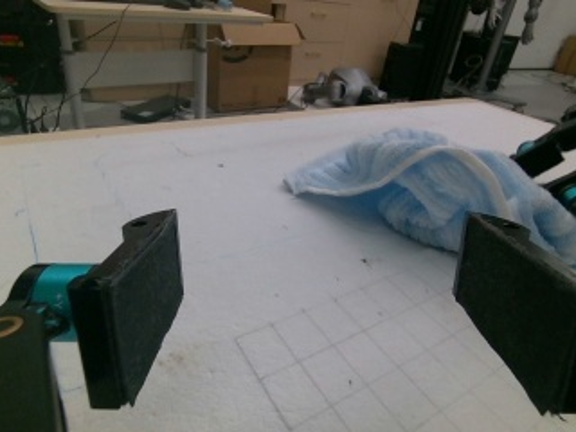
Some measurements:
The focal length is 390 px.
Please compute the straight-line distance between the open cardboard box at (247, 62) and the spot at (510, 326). ~248.2 centimetres
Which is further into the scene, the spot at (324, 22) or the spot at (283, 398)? the spot at (324, 22)
